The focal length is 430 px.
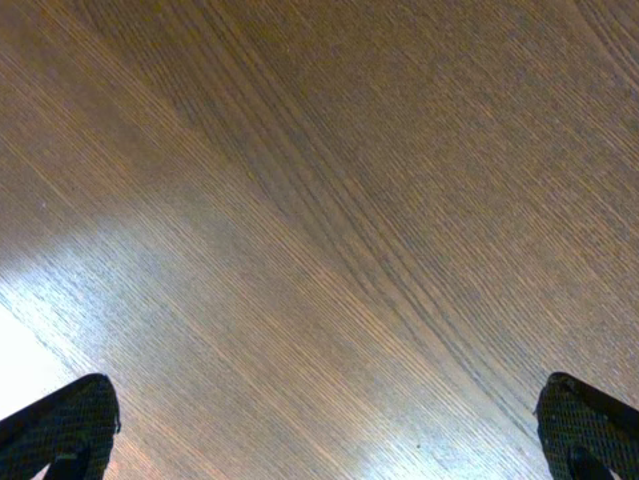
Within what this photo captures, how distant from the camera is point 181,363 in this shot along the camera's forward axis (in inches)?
11.38

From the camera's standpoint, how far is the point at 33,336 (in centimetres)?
31.1

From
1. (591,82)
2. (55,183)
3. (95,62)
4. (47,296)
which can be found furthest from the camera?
(47,296)

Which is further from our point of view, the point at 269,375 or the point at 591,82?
the point at 269,375

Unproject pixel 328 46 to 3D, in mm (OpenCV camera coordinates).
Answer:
(5, -101, 225)

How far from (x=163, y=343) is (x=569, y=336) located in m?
0.247

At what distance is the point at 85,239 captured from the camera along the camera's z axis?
11.15 inches

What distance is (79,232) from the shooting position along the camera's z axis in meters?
0.283

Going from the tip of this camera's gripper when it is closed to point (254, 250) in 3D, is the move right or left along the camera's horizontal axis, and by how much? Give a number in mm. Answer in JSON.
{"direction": "left", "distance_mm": 40}

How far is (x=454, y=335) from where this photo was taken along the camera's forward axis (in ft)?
0.800

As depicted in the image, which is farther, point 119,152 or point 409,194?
point 119,152

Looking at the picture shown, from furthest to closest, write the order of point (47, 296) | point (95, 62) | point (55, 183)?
point (47, 296) → point (55, 183) → point (95, 62)

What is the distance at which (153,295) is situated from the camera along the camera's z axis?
0.925 feet

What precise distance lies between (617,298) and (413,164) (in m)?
0.128

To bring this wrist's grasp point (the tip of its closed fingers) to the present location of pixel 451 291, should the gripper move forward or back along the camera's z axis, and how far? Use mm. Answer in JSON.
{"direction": "forward", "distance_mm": 144}

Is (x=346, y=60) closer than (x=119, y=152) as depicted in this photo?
Yes

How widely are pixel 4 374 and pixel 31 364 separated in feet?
0.089

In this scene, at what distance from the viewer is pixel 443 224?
0.761 feet

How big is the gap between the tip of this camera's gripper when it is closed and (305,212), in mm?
160

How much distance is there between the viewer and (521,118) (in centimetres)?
21.2

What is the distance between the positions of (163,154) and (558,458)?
9.55 inches

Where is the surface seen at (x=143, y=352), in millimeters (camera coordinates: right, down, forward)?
(-118, 76, 294)

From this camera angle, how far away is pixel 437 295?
24.1cm

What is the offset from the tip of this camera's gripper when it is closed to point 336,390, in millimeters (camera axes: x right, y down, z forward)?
(8, 59, 173)

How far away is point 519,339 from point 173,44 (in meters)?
0.253

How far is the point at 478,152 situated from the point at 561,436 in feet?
0.535

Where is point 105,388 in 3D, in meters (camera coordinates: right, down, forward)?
(-0.045, 0.031, 0.092)
